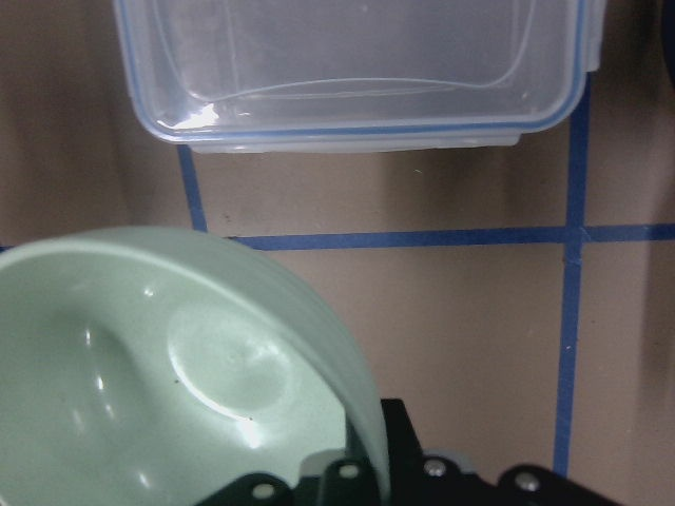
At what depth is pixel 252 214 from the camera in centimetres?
32.2

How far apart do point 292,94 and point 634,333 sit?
0.252 m

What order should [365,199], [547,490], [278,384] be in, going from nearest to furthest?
[547,490] → [278,384] → [365,199]

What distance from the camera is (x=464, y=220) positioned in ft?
0.972

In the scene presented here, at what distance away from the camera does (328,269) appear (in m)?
0.322

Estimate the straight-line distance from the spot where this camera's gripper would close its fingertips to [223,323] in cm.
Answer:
6.6

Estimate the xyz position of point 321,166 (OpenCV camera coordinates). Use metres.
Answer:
(-0.011, -0.054, 0.303)

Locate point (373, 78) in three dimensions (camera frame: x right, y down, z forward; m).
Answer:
(0.020, -0.100, 0.282)

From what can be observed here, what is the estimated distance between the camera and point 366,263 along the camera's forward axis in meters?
0.316

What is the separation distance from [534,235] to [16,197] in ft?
1.171

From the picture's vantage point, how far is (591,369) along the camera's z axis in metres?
0.309

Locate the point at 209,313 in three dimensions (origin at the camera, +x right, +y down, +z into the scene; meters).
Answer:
(-0.047, 0.022, 0.178)

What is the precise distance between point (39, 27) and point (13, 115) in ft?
0.207

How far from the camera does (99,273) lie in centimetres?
15.2

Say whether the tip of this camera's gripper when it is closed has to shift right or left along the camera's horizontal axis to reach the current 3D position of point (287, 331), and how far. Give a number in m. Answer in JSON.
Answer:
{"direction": "left", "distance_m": 0.024}

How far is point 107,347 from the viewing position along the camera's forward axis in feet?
0.577

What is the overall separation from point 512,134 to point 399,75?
0.311 feet

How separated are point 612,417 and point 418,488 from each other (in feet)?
0.884

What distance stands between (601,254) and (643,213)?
32 millimetres

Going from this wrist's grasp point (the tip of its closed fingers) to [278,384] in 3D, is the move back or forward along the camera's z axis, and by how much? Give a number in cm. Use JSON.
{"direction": "forward", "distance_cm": 2.8}

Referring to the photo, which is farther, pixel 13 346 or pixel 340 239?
pixel 340 239

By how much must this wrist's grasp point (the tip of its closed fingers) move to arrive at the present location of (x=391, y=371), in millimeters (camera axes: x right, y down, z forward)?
(24, 23, 174)

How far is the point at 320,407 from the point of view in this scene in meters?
0.180

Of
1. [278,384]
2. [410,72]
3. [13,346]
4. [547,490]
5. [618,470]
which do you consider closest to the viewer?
[547,490]

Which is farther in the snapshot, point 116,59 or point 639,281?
point 116,59

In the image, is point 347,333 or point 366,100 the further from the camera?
point 366,100

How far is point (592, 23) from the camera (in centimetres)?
19.5
